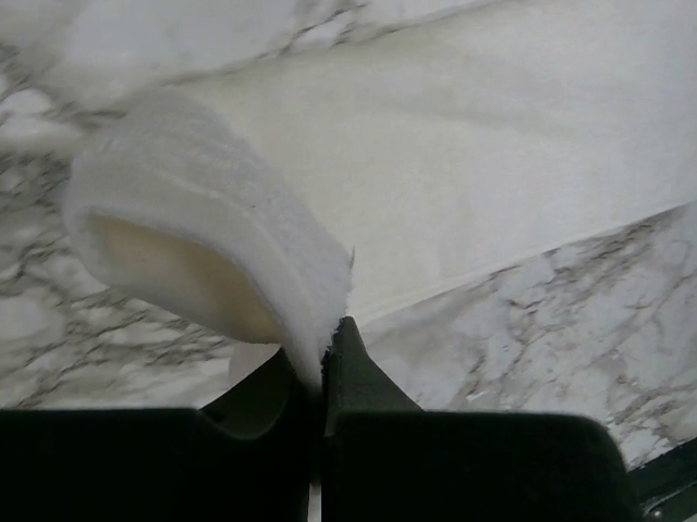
Tell me how far it is between the spot at (x=212, y=359) and the spot at (x=8, y=469). (Unit: cm) Return JSON.
Answer:
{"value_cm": 24.9}
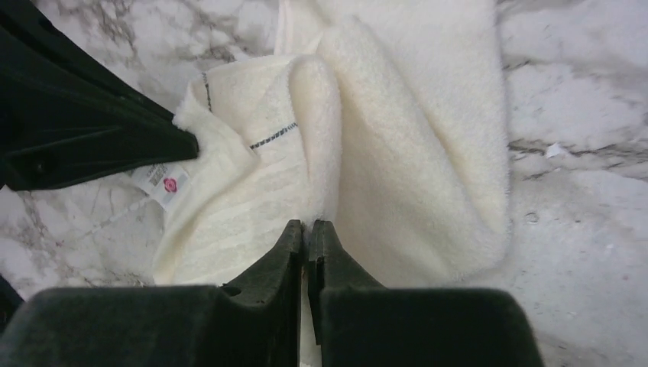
Tell me how far it is between the spot at (x=147, y=232) and the spot at (x=506, y=203). (Unit: cm) Return JSON.
Answer:
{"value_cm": 27.5}
